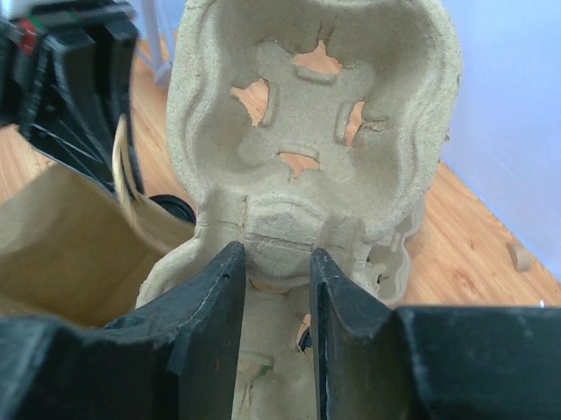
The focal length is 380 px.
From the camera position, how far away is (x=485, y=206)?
684 millimetres

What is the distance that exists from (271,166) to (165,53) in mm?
594

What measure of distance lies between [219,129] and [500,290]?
619 millimetres

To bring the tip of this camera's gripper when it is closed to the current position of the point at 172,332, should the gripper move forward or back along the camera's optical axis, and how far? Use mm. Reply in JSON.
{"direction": "back", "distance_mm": 83}

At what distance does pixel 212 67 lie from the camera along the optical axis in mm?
135

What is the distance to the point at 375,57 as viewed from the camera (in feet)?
0.515

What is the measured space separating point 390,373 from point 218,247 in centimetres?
12.1

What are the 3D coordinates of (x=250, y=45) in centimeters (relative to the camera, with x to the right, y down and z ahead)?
(-1.2, -6.9, 15.6)

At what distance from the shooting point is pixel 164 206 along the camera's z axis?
57.6 cm

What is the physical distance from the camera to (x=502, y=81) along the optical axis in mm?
565

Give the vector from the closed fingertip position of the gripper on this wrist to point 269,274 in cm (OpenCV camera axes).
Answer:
(-0.3, 0.9, 0.2)

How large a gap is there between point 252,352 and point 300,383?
29 mm

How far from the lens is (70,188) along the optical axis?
11.06 inches

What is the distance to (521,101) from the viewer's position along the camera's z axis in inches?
21.86

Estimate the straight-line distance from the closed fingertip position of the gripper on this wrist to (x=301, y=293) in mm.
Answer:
25

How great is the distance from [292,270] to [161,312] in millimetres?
75

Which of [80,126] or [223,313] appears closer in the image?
[223,313]

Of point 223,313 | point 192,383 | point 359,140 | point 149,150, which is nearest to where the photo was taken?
point 192,383

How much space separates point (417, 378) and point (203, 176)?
0.405ft

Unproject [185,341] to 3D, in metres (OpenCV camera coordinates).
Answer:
(-0.017, 0.024, 0.068)

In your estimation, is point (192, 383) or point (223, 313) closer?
point (192, 383)

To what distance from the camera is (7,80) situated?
0.736 feet

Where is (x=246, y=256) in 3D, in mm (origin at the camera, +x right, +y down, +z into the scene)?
(-13, 18, 149)

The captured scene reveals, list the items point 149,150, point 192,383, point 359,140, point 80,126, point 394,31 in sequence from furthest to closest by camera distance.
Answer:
point 149,150, point 80,126, point 359,140, point 394,31, point 192,383

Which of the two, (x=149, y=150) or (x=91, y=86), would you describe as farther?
(x=149, y=150)

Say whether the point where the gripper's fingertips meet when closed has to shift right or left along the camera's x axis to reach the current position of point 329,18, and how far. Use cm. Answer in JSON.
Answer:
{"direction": "right", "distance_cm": 2.0}

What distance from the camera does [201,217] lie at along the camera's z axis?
14.8 cm
